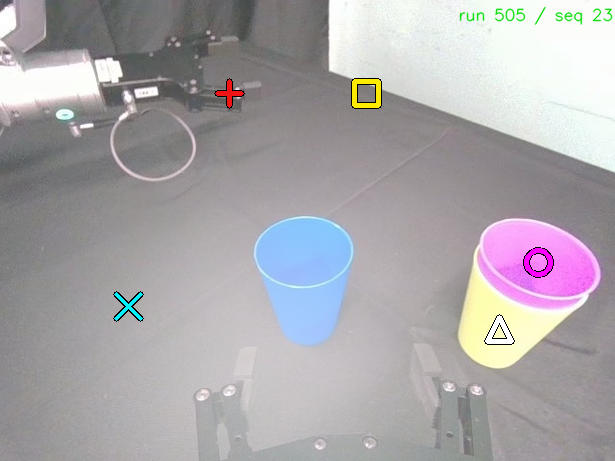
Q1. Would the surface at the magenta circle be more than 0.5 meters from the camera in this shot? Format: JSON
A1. {"estimate": false}

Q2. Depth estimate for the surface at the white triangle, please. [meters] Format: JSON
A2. {"estimate_m": 0.23}

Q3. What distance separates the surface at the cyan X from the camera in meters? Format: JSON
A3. {"estimate_m": 0.32}

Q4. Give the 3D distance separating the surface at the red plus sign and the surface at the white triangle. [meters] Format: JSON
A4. {"estimate_m": 0.31}

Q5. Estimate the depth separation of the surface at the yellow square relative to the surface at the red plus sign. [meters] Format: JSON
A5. {"estimate_m": 0.24}

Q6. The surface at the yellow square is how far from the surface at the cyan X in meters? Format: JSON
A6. {"estimate_m": 0.48}

